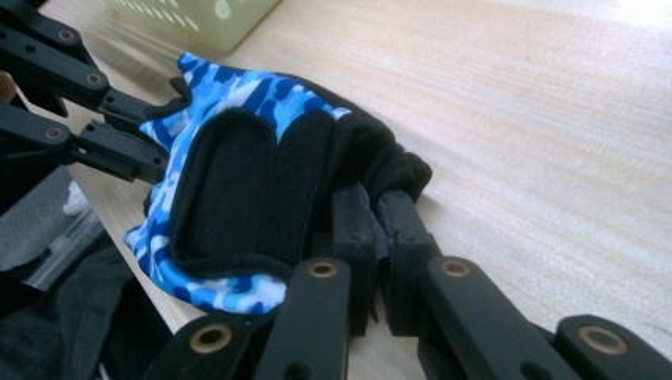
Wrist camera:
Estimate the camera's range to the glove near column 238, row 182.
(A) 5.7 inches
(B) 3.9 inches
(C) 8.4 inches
B
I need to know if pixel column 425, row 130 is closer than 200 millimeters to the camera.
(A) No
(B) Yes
B
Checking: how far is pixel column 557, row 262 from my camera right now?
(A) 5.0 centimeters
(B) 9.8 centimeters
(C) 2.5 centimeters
B
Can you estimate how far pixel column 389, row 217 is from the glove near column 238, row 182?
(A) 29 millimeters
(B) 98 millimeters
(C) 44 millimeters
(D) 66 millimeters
C
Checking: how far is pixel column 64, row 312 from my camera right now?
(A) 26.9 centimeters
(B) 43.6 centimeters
A
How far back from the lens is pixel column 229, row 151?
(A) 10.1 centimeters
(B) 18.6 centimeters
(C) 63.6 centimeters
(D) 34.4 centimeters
A
